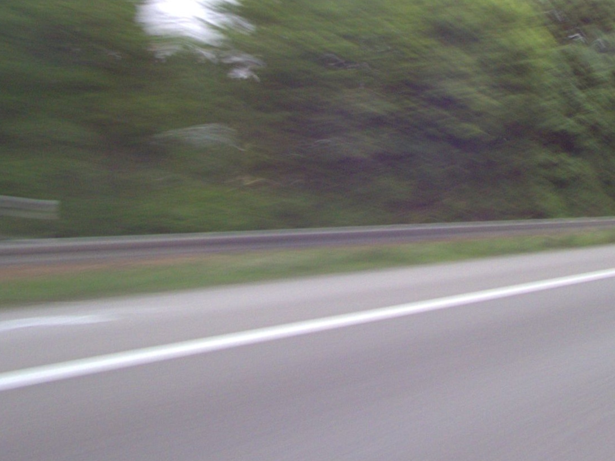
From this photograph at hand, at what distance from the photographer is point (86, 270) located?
440 inches

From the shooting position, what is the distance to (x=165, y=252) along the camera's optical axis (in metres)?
8.84

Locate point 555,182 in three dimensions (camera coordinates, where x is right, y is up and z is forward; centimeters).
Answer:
(1124, 208, 2447)

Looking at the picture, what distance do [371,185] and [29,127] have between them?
30.0ft

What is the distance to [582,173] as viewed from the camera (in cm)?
2312

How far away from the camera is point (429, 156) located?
18.7 m

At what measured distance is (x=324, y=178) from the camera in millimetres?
16385

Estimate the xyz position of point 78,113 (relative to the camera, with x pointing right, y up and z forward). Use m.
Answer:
(-4.98, 2.48, 12.66)

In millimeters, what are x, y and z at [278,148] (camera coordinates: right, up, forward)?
(-852, 2374, 16783)

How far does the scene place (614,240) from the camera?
17.2 meters

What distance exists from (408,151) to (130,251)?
11304 millimetres

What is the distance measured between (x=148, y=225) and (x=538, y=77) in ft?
49.2

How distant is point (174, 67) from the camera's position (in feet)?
51.3

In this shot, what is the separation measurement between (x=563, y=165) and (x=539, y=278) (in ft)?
51.3

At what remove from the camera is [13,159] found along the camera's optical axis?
11629mm

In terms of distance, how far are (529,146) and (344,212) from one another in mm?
10369

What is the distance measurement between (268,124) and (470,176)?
26.2 ft

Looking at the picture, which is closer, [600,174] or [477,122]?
[477,122]

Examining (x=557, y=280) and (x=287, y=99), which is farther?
(x=287, y=99)

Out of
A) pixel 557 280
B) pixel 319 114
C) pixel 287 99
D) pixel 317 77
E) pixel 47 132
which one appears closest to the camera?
pixel 557 280

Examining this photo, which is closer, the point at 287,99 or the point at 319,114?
the point at 287,99

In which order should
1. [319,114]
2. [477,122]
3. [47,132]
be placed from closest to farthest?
1. [47,132]
2. [319,114]
3. [477,122]

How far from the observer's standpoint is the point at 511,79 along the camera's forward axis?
19.2 meters
